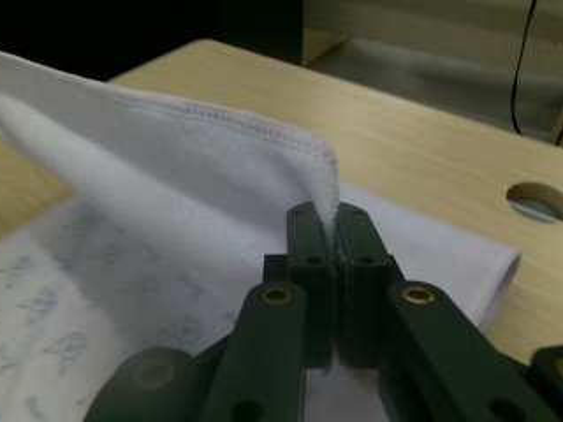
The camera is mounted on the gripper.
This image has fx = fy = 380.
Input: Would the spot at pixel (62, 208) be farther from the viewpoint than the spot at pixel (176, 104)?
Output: yes
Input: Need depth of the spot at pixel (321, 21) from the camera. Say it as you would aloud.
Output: one hundred sixty-one centimetres
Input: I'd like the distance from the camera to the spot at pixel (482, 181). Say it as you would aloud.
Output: thirty-four centimetres
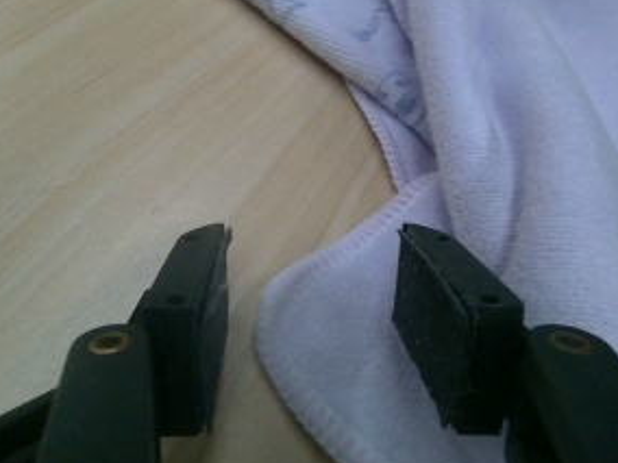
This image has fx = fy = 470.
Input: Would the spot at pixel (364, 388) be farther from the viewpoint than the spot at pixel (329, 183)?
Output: no
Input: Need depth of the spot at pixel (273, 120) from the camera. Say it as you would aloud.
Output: sixteen centimetres
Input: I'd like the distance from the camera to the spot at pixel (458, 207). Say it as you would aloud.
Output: thirteen centimetres
